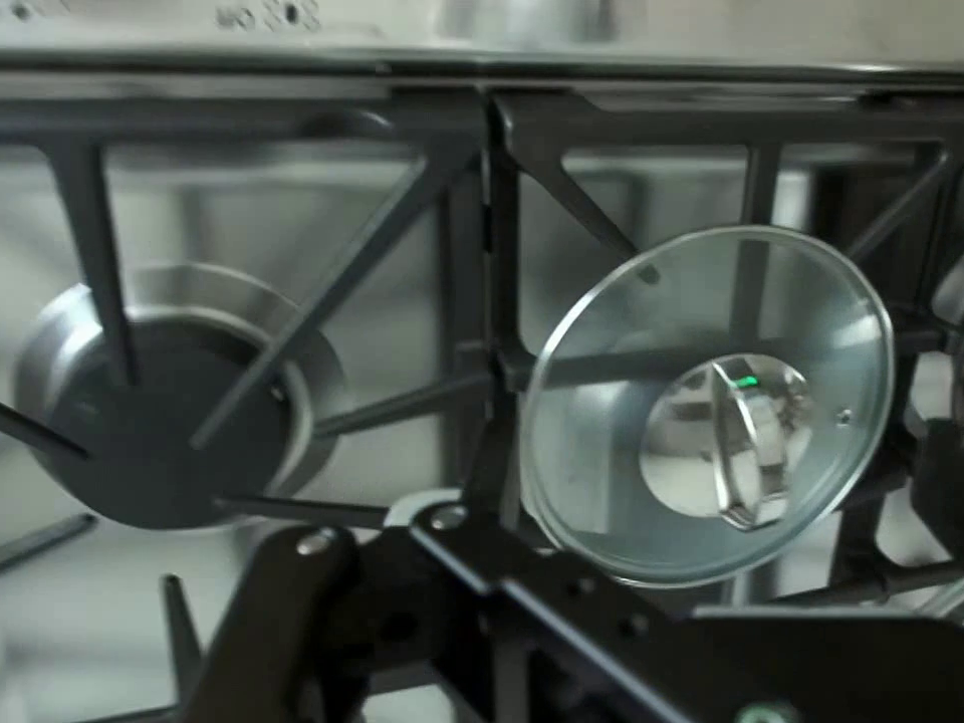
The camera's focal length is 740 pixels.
What's the actual width across the lid? Use inches. Number only. 6.9
